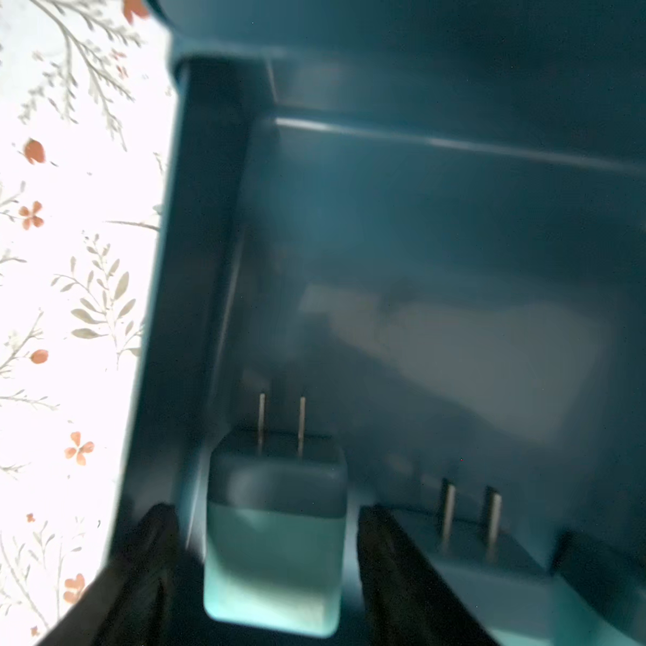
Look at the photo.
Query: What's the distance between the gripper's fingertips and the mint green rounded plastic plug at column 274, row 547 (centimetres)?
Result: Around 0.8 cm, I'd say.
